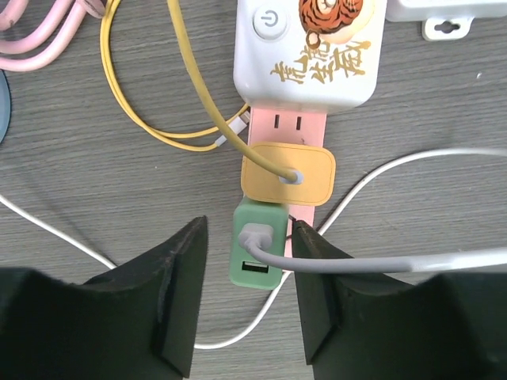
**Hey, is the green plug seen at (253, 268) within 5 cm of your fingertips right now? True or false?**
True.

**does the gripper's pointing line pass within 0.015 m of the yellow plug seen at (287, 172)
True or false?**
False.

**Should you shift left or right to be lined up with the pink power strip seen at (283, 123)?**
Right.

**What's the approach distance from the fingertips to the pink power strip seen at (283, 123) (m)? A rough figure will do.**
0.06 m.

